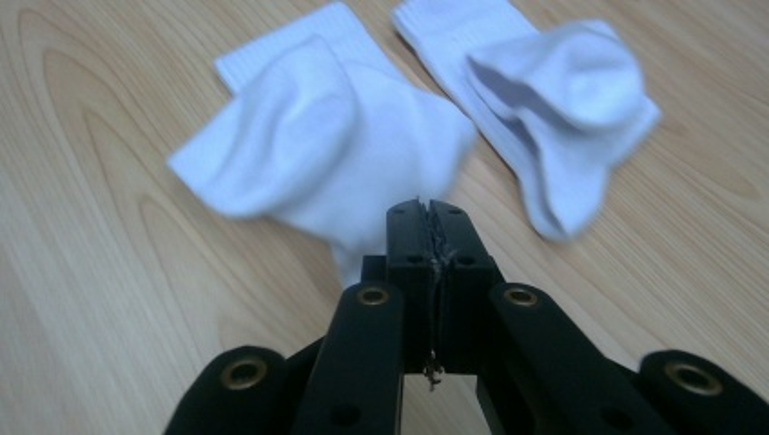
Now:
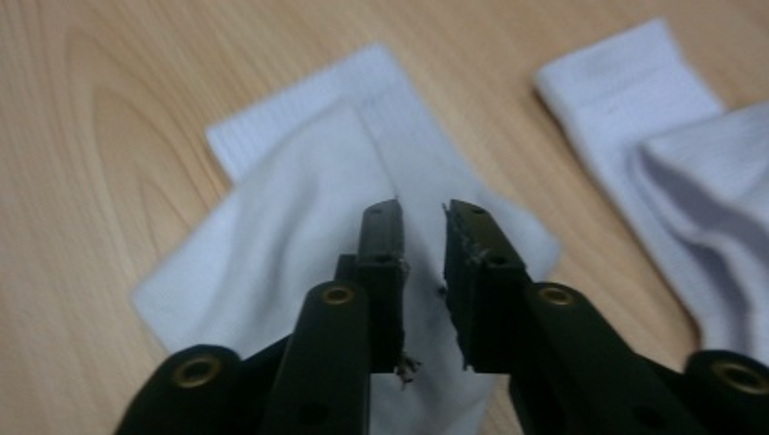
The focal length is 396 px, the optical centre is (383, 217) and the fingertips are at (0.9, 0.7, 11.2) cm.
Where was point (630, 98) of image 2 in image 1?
[467, 30]
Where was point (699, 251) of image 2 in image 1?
[512, 125]
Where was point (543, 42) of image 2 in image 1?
out of view
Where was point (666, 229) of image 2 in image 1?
[494, 115]
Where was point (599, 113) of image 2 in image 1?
[441, 40]
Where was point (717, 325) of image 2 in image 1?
[526, 171]
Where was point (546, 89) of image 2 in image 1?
[399, 25]
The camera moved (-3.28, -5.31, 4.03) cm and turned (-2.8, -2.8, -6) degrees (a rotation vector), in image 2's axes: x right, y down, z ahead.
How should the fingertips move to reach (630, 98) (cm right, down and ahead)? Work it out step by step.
Same point in image 1: (467, 30)
Lens distortion: small
With the camera's turn undone = (467, 30) rotated by (2.8, 2.8, 6) degrees = (511, 14)
Parallax in x = 511 - 630 = -119 px
Pixels from centre = 511 - 383 = 128 px
Depth = (focal length * move right - pixels from centre * move ahead) / parallax = (396 * (-3.28) - 128 * 4.03) / (-119) = (-1298.88 - 515.84) / (-119) = -1814.72 / (-119) = 15.2 cm
Right of the camera = (x - centre x) * depth / focal length = (630 - 383) * 15.2 / 396 = 9.5 cm
Down from the camera = (y - centre y) * depth / focal length = (98 - 217) * 15.2 / 396 = -4.6 cm
Offset = (right, down, depth) - fingertips = (9.5, -4.6, 15.2) - (0.9, 0.7, 11.2) = (8.6, -5.3, 4.0) cm
Would closing now pinch that exact spot? no
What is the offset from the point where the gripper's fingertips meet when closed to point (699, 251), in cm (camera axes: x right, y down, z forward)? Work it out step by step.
Same point in image 1: (512, 125)
Lens distortion: small
With the camera's turn undone = (512, 125) rotated by (2.8, 2.8, 6) degrees = (546, 118)
Parallax in x = 546 - 699 = -153 px
Pixels from centre = 546 - 383 = 163 px
Depth = (focal length * move right - pixels from centre * move ahead) / parallax = (396 * (-3.28) - 163 * 4.03) / (-153) = (-1298.88 - 656.89) / (-153) = -1955.77 / (-153) = 12.8 cm
Right of the camera = (x - centre x) * depth / focal length = (699 - 383) * 12.8 / 396 = 10.2 cm
Down from the camera = (y - centre y) * depth / focal length = (251 - 217) * 12.8 / 396 = 1.1 cm
Offset = (right, down, depth) - fingertips = (10.2, 1.1, 12.8) - (0.9, 0.7, 11.2) = (9.3, 0.4, 1.6) cm
Would closing now pinch that exact spot? no
